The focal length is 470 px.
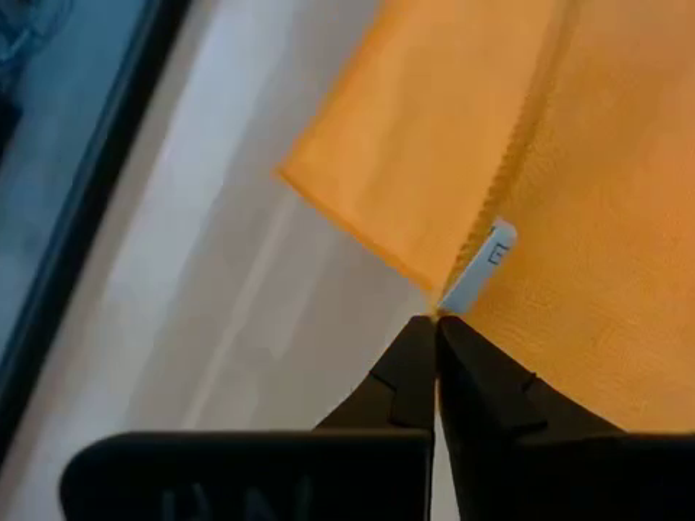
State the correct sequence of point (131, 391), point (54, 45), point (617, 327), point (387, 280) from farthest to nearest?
1. point (54, 45)
2. point (131, 391)
3. point (387, 280)
4. point (617, 327)

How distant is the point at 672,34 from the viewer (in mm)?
172

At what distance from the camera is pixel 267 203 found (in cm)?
26.9

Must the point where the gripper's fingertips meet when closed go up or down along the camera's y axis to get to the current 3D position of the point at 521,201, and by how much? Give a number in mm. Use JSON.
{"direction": "up", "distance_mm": 45}

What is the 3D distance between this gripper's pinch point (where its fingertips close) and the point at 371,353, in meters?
0.114

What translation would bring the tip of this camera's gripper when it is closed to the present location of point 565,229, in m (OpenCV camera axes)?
(0.068, -0.033, 0.073)

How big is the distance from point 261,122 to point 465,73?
126mm

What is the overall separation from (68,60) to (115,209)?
209.3cm

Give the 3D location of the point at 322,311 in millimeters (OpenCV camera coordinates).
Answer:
(-12, 26, 238)

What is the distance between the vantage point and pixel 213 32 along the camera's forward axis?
317 millimetres

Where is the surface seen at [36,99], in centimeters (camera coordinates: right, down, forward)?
(-130.9, -68.4, 210.0)

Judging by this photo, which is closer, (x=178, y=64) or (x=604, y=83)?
(x=604, y=83)

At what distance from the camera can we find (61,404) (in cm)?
33.5

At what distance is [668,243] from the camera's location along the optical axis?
16.3 cm

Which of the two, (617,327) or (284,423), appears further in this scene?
(284,423)

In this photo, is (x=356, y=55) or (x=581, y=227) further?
(x=356, y=55)

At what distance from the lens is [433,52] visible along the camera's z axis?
0.220 metres

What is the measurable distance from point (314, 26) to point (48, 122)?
2160 mm

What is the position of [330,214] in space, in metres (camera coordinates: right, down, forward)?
(-0.008, -0.023, 0.242)

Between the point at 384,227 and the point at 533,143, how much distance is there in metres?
0.076

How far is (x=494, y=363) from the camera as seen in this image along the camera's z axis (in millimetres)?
78

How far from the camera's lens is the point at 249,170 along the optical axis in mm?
280

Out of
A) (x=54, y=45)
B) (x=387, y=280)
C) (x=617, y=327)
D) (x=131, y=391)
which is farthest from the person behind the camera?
(x=54, y=45)

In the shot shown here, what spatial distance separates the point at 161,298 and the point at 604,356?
0.823 feet

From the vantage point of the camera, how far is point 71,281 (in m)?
0.349

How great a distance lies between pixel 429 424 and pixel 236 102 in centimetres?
27.4

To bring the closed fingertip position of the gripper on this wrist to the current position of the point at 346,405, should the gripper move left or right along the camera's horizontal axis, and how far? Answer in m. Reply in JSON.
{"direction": "left", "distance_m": 0.020}
